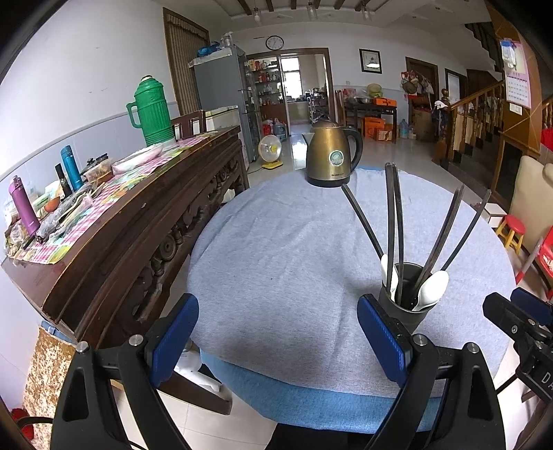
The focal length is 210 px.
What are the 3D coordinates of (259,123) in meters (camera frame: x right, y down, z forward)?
(-0.295, -2.035, 3.395)

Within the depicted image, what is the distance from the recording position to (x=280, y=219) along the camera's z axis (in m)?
0.55

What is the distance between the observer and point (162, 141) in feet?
2.27

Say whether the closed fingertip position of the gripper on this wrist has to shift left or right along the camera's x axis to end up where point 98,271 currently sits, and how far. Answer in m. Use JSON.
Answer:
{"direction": "left", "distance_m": 0.257}

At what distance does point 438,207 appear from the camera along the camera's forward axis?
0.51 metres

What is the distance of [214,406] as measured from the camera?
1.637 feet

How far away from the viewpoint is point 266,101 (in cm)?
390.8

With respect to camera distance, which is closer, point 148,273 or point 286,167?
point 148,273

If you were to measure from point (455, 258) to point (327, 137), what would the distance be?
49.8 cm

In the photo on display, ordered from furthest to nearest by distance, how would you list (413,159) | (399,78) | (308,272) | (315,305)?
(399,78) > (413,159) > (308,272) > (315,305)

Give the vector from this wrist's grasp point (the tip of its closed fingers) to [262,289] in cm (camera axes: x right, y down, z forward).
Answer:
(-2.4, 6.1, 24.5)

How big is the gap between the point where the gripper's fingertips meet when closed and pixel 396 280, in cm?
17.3

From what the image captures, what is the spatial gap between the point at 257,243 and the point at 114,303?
1.080 feet

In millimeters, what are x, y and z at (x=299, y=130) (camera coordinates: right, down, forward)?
(529, -2391, 4314)

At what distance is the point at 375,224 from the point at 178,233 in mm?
480

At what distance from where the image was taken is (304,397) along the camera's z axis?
8.41 inches

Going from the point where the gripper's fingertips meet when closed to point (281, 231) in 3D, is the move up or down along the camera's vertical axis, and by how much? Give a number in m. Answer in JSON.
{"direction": "up", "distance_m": 0.047}

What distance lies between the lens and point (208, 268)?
0.44m

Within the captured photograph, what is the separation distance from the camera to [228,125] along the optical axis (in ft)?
6.18

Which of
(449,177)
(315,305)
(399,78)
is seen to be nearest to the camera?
(315,305)

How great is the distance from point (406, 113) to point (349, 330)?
206.69 inches

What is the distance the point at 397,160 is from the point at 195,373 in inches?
128.92

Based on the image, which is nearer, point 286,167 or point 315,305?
point 315,305

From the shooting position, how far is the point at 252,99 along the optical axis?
118.25 inches

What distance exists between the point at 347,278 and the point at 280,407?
0.815 ft

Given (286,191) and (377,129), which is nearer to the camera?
(286,191)

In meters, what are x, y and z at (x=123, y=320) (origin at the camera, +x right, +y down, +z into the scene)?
(-0.252, 0.138, 0.263)
